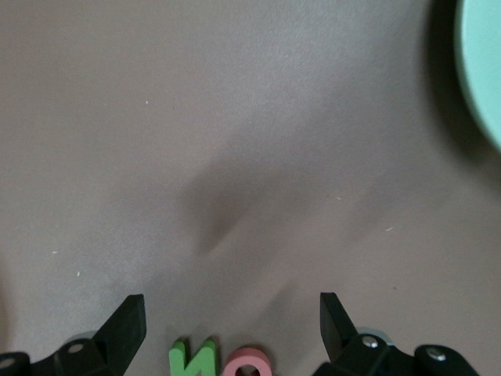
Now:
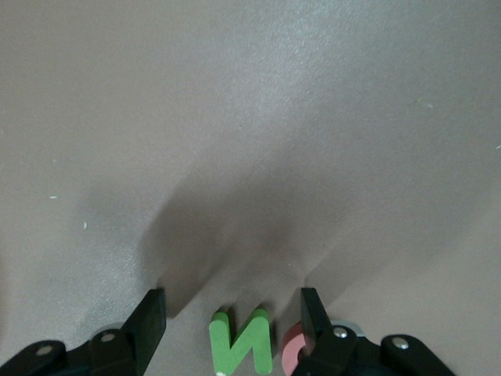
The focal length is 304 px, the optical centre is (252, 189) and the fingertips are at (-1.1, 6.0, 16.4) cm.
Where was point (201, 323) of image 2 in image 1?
[164, 349]
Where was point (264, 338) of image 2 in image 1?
[210, 363]
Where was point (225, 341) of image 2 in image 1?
[180, 364]
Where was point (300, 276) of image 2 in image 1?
[240, 317]
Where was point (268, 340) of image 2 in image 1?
[213, 364]
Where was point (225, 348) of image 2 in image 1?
[180, 369]
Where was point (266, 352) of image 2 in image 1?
[211, 373]
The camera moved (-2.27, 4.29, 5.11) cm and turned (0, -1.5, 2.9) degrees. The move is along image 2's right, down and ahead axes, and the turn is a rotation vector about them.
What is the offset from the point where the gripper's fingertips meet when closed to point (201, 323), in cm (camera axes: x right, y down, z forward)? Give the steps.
In image 1: (164, 349)
Lens distortion: small, but the shift is too small to rely on once the turn is undone
Depth by eye ≈ 15.6 cm
Right of the camera = (x − centre x) × depth ÷ focal length = (201 − 252) × 15.6 ÷ 304 = -2.6 cm
Down from the camera = (y − centre y) × depth ÷ focal length = (323 − 189) × 15.6 ÷ 304 = 6.9 cm
Offset = (right, down, depth) − fingertips = (-2.6, 6.9, 15.6) − (-1.1, 6.0, 16.4) = (-1.5, 0.9, -0.8) cm
Would closing now pinch that exact spot? yes
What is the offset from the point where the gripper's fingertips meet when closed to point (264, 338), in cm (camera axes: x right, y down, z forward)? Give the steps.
In image 1: (210, 363)
Lens distortion: small
With the camera's turn undone = (210, 363) rotated by (0, 1.5, -2.9) degrees = (227, 364)
Shift in x = 227 − 264 = -37 px
Pixels from centre = 227 − 252 = -25 px
Depth = (focal length × move right − pixels from centre × move ahead) ÷ shift = (304 × (-2.27) − (-25) × 5.11) ÷ (-37) = (-690.08 − (-127.75)) ÷ (-37) = -562.33 ÷ (-37) = 15.2 cm
Right of the camera = (x − centre x) × depth ÷ focal length = (264 − 252) × 15.2 ÷ 304 = 0.6 cm
Down from the camera = (y − centre y) × depth ÷ focal length = (338 − 189) × 15.2 ÷ 304 = 7.4 cm
Offset = (right, down, depth) − fingertips = (0.6, 7.4, 15.2) − (-1.1, 6.0, 16.4) = (1.7, 1.4, -1.2) cm
Would closing now pinch that exact spot? maybe
